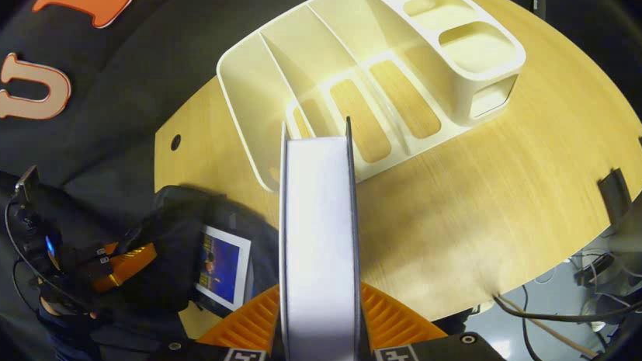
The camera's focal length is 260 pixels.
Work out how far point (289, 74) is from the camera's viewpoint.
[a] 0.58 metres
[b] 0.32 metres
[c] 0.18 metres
b

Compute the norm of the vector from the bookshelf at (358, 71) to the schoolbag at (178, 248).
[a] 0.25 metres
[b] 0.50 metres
b

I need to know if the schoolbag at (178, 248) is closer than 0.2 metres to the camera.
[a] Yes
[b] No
b

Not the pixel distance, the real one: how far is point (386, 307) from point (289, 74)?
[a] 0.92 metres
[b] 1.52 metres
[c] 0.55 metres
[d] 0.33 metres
d

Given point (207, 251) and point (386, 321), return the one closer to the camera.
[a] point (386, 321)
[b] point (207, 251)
a

